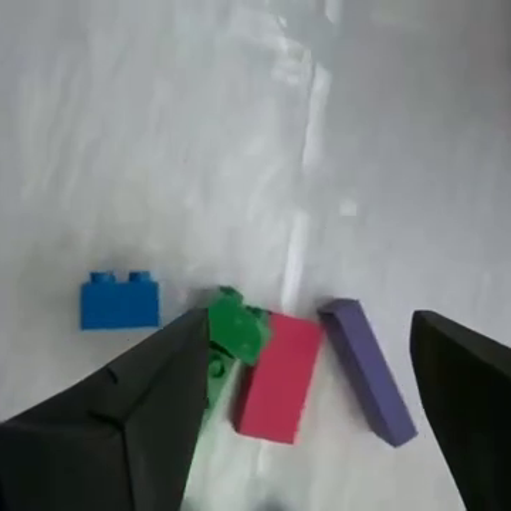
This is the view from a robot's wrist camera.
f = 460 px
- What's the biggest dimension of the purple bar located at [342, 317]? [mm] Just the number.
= 80
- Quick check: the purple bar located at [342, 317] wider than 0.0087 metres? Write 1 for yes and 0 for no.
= 1
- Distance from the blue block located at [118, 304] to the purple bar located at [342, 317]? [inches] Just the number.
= 4.3
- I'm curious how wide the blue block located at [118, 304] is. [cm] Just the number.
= 1.9
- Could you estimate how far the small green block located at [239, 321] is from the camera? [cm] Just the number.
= 20.5
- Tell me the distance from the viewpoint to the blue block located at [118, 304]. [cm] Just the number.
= 19.0
